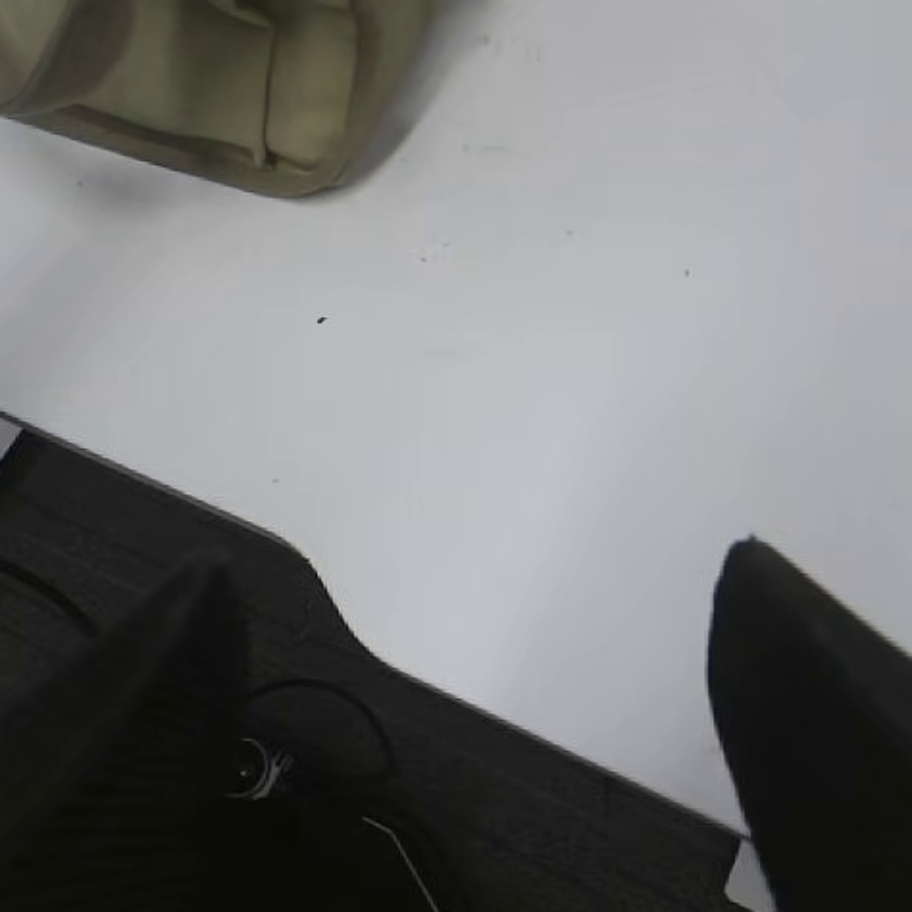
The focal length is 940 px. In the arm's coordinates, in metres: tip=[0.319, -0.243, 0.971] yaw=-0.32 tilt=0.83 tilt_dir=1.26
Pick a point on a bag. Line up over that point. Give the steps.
Bag: pixel (160, 99)
Going straight down, the gripper lands at: (471, 804)
Error right in the image ≈ -0.117 m
Error up in the image ≈ 0.234 m
Image right, in the arm's axes = (cos(yaw), sin(yaw)) = (cos(-0.32), sin(-0.32)) = (0.949, -0.315)
Image up, in the arm's axes = (-sin(yaw), cos(yaw)) = (0.315, 0.949)
Move = error right * image right + error up * image up = -0.117 * (0.949, -0.315) + 0.234 * (0.315, 0.949) = (-0.037, 0.259) m
Target = tip + move = (0.319, -0.243) + (-0.037, 0.259) = (0.282, 0.016) m
Distance to move = sqrt((-0.037)^2 + 0.259^2) = 0.262 m
Lined up already (within 0.02 m)? 0.262 >= 0.02, so no
